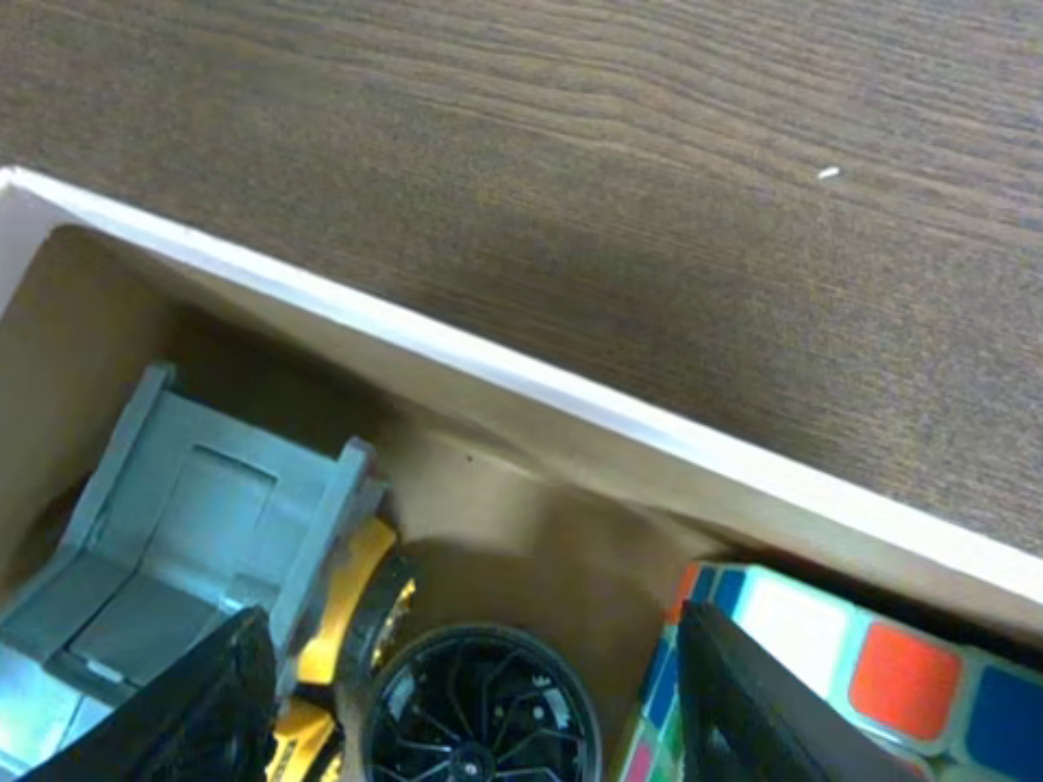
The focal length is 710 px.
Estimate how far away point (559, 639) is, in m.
0.177
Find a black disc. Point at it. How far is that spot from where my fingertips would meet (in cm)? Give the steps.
Where the fingertips would meet: pixel (455, 647), depth ≈ 9.5 cm
Black disc: pixel (479, 717), depth ≈ 15.2 cm
Ahead = object depth − fingertip depth = 15.2 − 9.5 = 5.7 cm
Right of the fingertips ≈ 0.5 cm
Down from the fingertips ≈ 3.7 cm
Straight-line distance = √(ahead² + right² + down²) = √(5.7² + 0.5² + 3.7²) = 6.8 cm
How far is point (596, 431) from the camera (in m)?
0.101
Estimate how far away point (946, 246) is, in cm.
19.2
